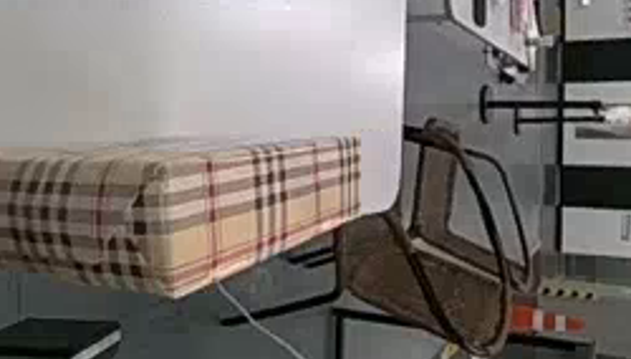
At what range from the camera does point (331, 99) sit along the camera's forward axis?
0.409m

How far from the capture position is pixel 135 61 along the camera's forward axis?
0.250 m

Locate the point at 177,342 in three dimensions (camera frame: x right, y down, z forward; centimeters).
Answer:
(-35.4, 42.4, 149.9)

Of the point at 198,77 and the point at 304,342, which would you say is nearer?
the point at 198,77

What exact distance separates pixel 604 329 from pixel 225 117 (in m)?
7.985

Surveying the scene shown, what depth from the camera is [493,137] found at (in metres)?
5.051

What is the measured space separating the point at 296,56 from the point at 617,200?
10.229 m

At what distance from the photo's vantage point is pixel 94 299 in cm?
127.1

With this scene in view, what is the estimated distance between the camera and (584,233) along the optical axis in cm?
940.0

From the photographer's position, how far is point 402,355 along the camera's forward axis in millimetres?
2896

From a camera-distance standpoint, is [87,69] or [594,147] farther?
[594,147]

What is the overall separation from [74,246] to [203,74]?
0.562ft

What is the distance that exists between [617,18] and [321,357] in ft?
29.967

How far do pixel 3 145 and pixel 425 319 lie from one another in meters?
1.240

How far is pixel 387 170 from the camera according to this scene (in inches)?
19.95

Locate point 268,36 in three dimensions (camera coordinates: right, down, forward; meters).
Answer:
(-0.028, -0.088, 0.338)

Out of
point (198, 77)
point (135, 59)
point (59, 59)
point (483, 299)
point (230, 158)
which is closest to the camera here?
point (230, 158)

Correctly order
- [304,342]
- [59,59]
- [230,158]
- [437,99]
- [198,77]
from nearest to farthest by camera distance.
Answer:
1. [230,158]
2. [59,59]
3. [198,77]
4. [304,342]
5. [437,99]

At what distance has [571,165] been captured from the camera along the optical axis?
9483 millimetres

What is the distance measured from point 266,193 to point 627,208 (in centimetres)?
1042.8

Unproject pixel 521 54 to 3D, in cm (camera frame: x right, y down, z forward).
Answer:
(67.5, -41.0, 172.0)

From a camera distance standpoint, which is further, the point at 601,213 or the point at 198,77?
the point at 601,213

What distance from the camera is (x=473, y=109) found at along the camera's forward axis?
14.501ft
